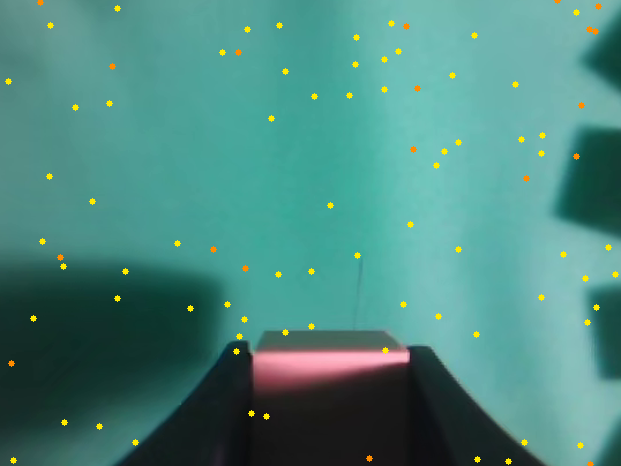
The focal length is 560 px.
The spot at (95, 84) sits 0.19 meters from the camera.
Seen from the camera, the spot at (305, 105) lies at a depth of 0.18 meters.
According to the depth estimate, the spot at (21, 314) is 0.20 meters from the camera.
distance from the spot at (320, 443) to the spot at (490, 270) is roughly 0.09 meters
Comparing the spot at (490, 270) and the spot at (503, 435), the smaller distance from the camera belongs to the spot at (503, 435).
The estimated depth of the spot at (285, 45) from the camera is 0.18 meters.
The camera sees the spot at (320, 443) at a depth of 0.11 meters.
